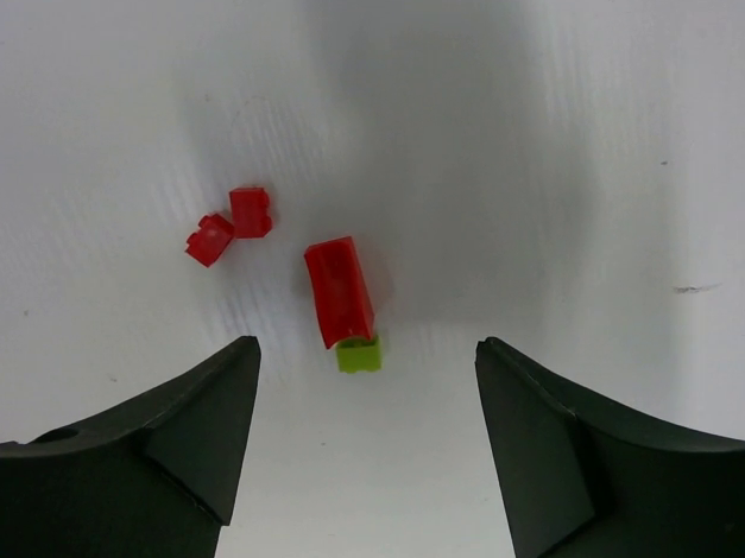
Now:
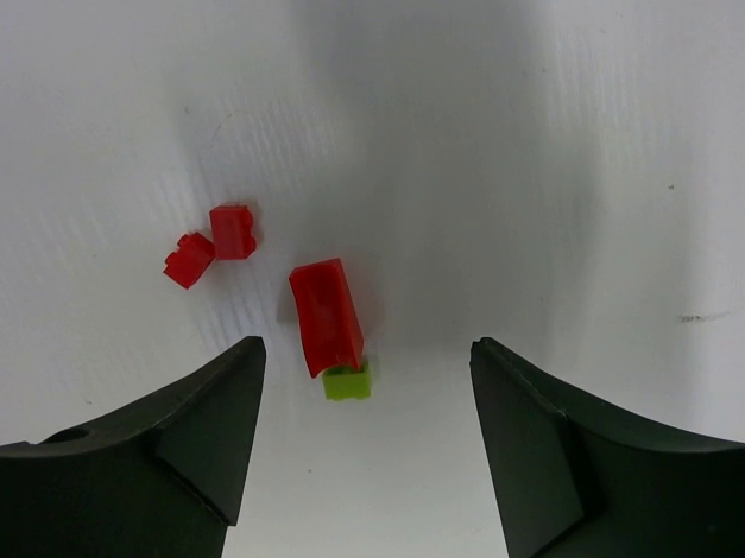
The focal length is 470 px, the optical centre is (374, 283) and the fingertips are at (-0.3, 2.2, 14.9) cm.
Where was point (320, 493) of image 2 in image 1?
[330, 464]
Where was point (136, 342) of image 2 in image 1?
[159, 319]
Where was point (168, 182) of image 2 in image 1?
[185, 168]
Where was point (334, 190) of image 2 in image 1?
[346, 172]
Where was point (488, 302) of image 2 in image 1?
[490, 276]
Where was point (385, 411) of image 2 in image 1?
[396, 382]
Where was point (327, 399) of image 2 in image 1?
[340, 371]
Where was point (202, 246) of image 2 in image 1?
[222, 226]
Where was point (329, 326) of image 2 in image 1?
[342, 301]
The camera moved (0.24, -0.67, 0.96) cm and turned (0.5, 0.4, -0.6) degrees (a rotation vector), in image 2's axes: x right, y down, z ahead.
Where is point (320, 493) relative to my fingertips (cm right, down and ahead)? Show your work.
Same point in image 1: (330, 464)
Lens distortion: small
Without the rotation = (330, 464) rotated by (-0.5, -0.4, 0.6) degrees = (325, 468)
Shift in y = 468 - 493 = -25 px
Pixels from centre = 468 - 283 = 185 px
Depth = (focal length * move down - pixels from centre * move ahead) / shift = (470 * (-0.67) - 185 * 0.96) / (-25) = (-314.9 - 177.6) / (-25) = -492.5 / (-25) = 19.7 cm
Right of the camera = (x - centre x) * depth / focal length = (320 - 374) * 19.7 / 470 = -2.3 cm
Down from the camera = (y - centre y) * depth / focal length = (493 - 283) * 19.7 / 470 = 8.8 cm
Offset = (right, down, depth) - fingertips = (-2.3, 8.8, 19.7) - (-0.3, 2.2, 14.9) = (-2.0, 6.6, 4.8) cm
Would closing now pinch that exact spot? no
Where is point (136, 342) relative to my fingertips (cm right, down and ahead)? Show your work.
Same point in image 1: (159, 319)
Lens distortion: small
Without the rotation = (159, 319) rotated by (-0.5, -0.4, 0.6) degrees = (154, 321)
Shift in y = 321 - 342 = -21 px
Pixels from centre = 321 - 283 = 38 px
Depth = (focal length * move down - pixels from centre * move ahead) / shift = (470 * (-0.67) - 38 * 0.96) / (-21) = (-314.9 - 36.48) / (-21) = -351.38 / (-21) = 16.7 cm
Right of the camera = (x - centre x) * depth / focal length = (136 - 374) * 16.7 / 470 = -8.5 cm
Down from the camera = (y - centre y) * depth / focal length = (342 - 283) * 16.7 / 470 = 2.1 cm
Offset = (right, down, depth) - fingertips = (-8.5, 2.1, 16.7) - (-0.3, 2.2, 14.9) = (-8.2, -0.1, 1.8) cm
Would closing now pinch that exact spot? no
